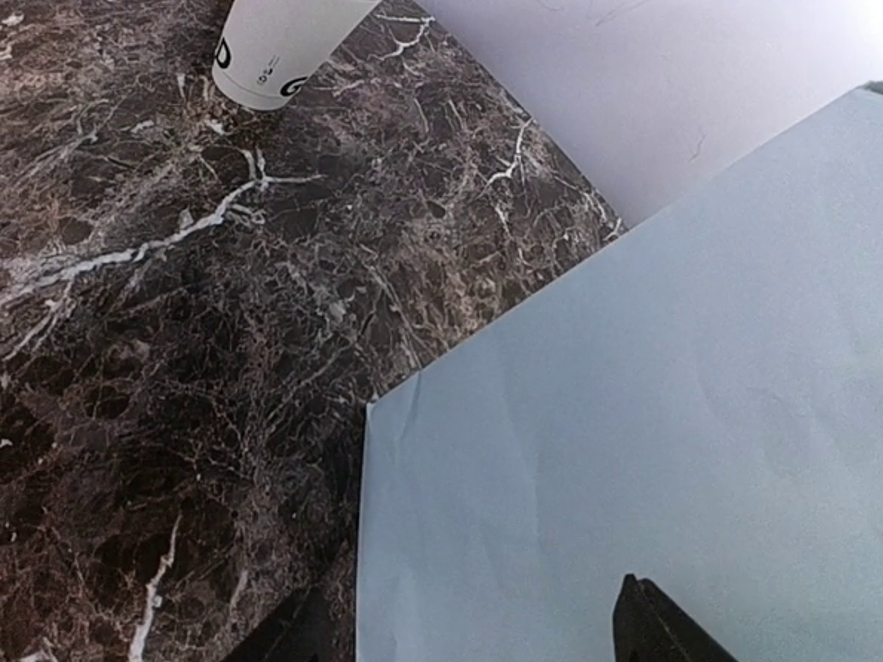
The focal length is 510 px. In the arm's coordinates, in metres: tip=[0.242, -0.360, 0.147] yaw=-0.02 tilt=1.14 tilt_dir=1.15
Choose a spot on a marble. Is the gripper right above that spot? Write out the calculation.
Marble: pixel (226, 273)
Going straight down, the gripper lands at: (260, 610)
Error right in the picture ≈ -0.047 m
Error up in the picture ≈ 0.151 m
Picture right, in the arm's axes = (cos(yaw), sin(yaw)) = (cos(-0.02), sin(-0.02)) = (1.000, -0.020)
Picture up, in the arm's axes = (-sin(yaw), cos(yaw)) = (0.020, 1.000)
Move = error right × picture right + error up × picture up = -0.047 × (1.000, -0.020) + 0.151 × (0.020, 1.000) = (-0.044, 0.152) m
Target = tip + move = (0.242, -0.360) + (-0.044, 0.152) = (0.198, -0.208) m
Length of the move = √((-0.044)² + 0.152²) = 0.158 m
Lined up (within 0.02 m)? 0.158 ≥ 0.02, so no
